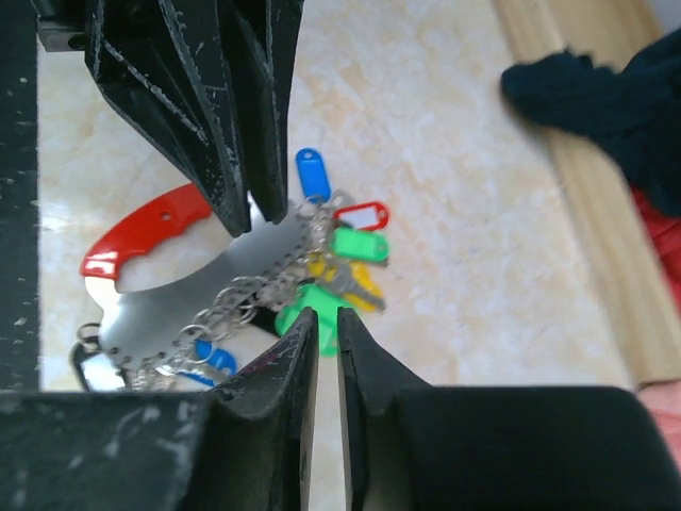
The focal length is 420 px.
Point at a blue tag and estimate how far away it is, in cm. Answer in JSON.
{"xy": [309, 160], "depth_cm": 32.4}
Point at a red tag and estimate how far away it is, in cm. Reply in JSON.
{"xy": [369, 215], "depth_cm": 32.8}
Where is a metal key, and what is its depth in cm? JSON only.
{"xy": [342, 284], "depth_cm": 29.3}
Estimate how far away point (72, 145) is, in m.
0.265
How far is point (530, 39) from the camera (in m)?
0.455
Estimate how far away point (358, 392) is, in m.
0.077
